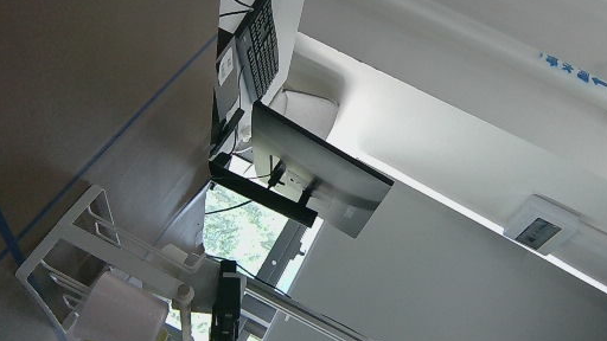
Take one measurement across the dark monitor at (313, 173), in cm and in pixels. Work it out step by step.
Physical size ≈ 31.1 cm
Endpoints: (251, 137), (374, 209)
Size in the image = √((374 − 251)² + (209 − 137)²) = 143 px
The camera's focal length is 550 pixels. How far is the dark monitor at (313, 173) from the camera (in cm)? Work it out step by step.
Distance from the camera = focal length × physical size ÷ size in the image = 550 × 31.1 ÷ 143 = 119.6 cm
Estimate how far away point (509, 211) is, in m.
2.74
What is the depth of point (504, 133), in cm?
238.1
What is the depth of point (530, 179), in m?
2.52
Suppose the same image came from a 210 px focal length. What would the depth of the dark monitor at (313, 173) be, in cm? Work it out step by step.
Distance from the camera = focal length × physical size ÷ size in the image = 210 × 31.1 ÷ 143 = 45.7 cm
